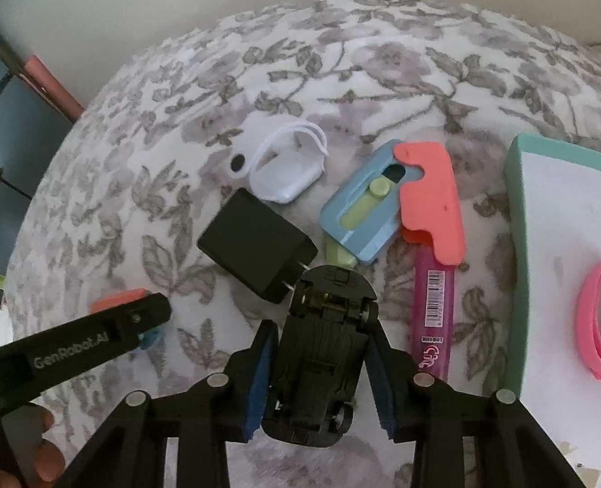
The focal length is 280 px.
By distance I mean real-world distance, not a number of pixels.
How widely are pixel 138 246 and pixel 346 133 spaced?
0.184m

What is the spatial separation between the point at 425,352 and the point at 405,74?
0.202 meters

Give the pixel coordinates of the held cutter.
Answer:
[116,299]

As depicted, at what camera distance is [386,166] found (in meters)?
0.141

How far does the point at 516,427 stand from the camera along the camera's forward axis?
0.146 ft

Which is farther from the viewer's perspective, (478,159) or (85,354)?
(478,159)

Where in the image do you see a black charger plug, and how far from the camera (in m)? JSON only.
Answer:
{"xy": [252, 246], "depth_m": 0.136}

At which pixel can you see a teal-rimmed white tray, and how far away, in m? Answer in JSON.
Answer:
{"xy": [515, 206], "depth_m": 0.110}

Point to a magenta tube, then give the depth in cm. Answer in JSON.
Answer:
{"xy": [435, 306], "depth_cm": 11.3}

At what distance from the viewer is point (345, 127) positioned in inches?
7.03

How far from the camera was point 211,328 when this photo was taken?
0.515 ft

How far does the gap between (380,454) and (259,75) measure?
0.314 m

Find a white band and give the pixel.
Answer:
(285, 169)

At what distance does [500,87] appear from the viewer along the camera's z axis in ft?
0.502

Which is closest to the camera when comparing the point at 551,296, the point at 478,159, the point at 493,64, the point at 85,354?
the point at 85,354

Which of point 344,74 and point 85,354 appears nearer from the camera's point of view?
point 85,354

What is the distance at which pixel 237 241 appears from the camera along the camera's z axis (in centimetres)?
13.9

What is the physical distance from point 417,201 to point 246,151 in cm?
8.8

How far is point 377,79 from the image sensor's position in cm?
19.0

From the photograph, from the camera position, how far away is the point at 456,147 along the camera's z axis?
0.148 meters

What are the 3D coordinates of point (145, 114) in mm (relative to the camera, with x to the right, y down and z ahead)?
(-208, -173, 304)

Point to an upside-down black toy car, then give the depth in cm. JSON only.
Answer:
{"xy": [330, 297], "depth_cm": 11.0}

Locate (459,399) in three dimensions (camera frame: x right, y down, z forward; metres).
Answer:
(0.046, 0.045, 0.063)
